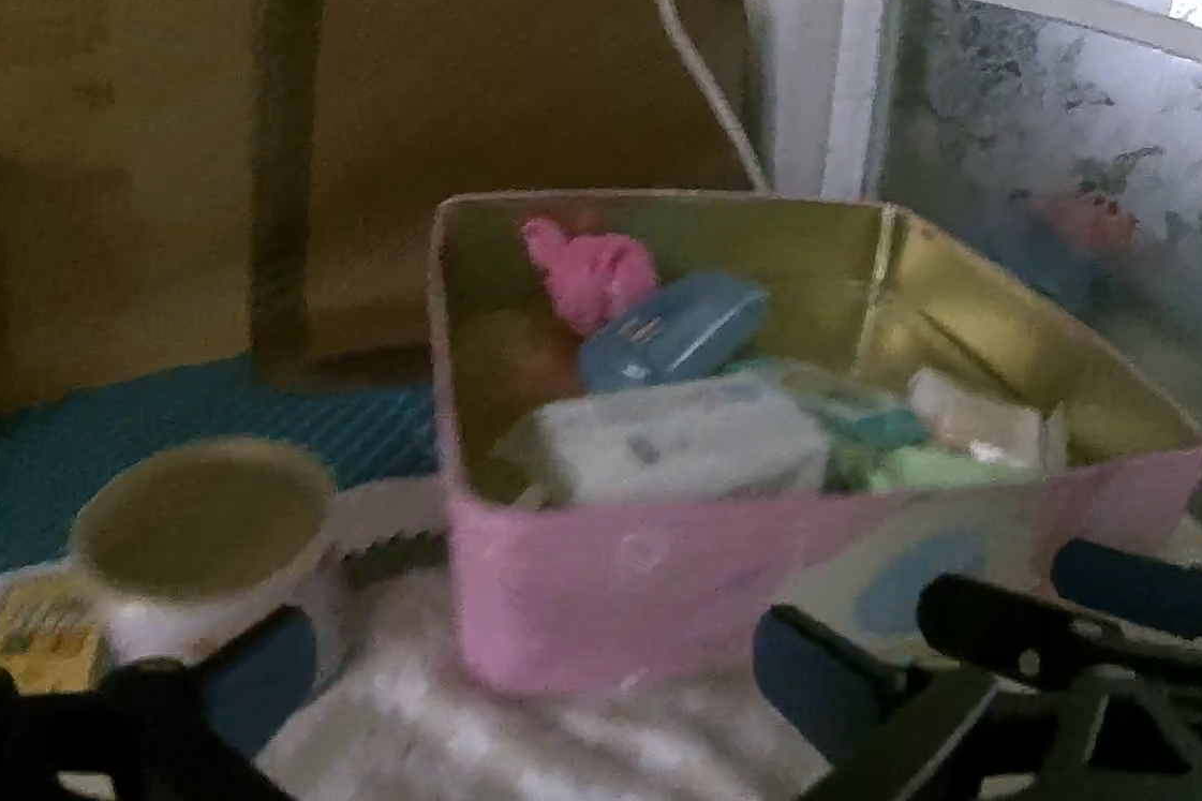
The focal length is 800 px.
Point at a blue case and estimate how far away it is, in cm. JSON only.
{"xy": [676, 334], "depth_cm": 36.8}
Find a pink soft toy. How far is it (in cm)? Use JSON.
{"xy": [590, 267], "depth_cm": 40.6}
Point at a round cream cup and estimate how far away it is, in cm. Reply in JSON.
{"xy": [205, 536], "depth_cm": 20.8}
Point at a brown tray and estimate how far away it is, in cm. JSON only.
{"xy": [504, 123], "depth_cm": 46.5}
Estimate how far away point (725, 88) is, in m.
0.523
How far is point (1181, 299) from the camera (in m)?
0.375
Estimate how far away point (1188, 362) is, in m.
0.381
